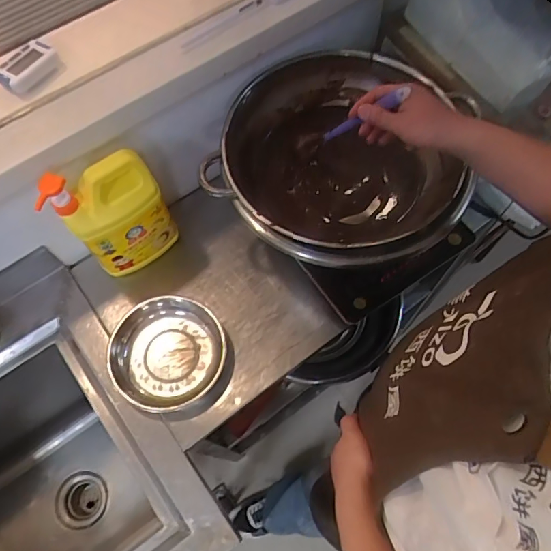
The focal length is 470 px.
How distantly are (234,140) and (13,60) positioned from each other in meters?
0.31

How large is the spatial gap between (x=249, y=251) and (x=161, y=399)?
29.2cm

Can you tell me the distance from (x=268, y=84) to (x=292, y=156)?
0.390 feet

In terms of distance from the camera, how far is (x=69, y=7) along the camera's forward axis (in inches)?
65.88

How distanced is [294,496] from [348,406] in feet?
1.28

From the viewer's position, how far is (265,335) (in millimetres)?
778

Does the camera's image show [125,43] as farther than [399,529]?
Yes

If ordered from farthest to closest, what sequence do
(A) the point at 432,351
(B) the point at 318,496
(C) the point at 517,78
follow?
1. (B) the point at 318,496
2. (C) the point at 517,78
3. (A) the point at 432,351

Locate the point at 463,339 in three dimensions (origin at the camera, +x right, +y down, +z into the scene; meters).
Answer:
(0.160, 0.055, 0.396)

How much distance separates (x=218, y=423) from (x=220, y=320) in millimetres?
166

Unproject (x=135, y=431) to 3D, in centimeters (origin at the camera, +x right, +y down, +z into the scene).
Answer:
(-21.6, 24.1, 71.8)

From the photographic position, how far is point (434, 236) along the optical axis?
2.128 ft

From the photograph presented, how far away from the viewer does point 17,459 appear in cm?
101.6

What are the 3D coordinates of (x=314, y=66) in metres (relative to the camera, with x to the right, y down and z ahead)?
(0.063, -0.341, 0.758)

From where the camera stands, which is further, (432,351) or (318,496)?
(318,496)

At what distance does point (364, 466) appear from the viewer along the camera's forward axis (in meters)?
0.51

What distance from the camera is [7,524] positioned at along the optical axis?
3.348 ft

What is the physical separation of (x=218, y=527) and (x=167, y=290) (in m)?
0.40

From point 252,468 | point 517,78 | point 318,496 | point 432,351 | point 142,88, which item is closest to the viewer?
point 432,351

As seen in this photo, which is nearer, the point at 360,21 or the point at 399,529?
the point at 399,529

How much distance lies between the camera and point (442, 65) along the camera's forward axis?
0.76 metres

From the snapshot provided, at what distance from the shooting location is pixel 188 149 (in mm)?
792

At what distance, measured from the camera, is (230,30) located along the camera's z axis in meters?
0.65
